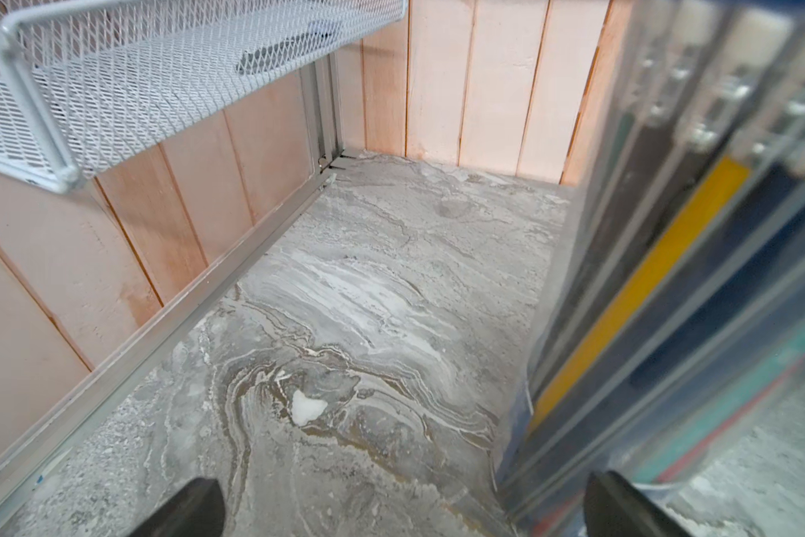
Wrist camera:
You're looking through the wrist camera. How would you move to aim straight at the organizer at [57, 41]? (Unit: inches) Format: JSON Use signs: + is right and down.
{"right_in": -4.0, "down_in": -3.6}
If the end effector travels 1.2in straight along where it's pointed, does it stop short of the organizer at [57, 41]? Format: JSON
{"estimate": true}
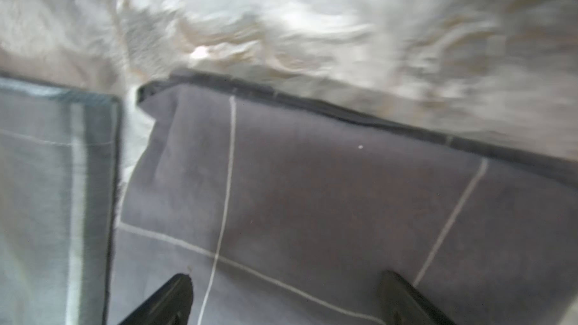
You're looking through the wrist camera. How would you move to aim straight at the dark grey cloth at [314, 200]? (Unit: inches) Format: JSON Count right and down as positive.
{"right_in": 0.4, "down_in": -1.1}
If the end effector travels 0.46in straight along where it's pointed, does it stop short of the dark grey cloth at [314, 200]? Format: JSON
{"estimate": true}
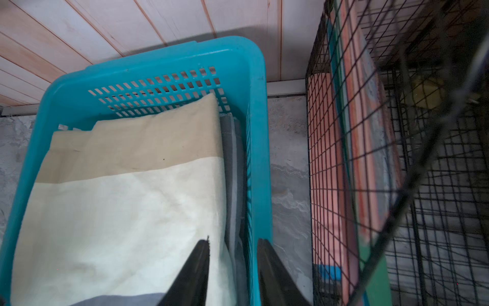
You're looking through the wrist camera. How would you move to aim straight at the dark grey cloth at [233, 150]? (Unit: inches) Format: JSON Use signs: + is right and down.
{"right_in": -0.2, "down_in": -0.3}
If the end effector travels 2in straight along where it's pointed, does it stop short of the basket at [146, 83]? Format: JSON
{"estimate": true}
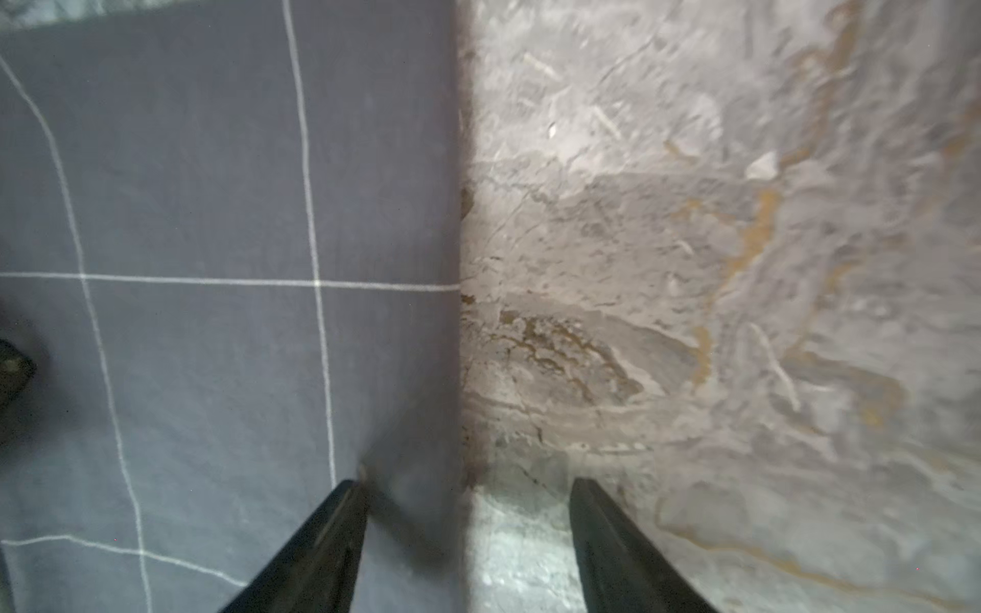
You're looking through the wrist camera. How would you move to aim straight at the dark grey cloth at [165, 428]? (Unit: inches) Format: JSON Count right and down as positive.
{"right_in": -4.0, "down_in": -0.1}
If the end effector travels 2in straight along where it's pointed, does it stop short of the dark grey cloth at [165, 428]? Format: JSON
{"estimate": false}
